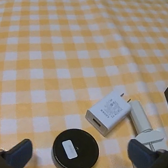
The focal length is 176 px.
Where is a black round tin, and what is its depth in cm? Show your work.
Location: (75, 152)
Endpoints: (51, 151), (98, 151)
Size in the image = 98 − 51 = 47 px
Actual size ≈ 4.8 cm
Depth = focal length × actual size / size in the image = 176 × 4.8 / 47 = 18.0 cm
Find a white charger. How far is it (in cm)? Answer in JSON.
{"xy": [108, 115], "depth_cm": 19.7}
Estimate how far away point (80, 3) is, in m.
0.37
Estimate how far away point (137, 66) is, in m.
0.28
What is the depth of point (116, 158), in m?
0.19
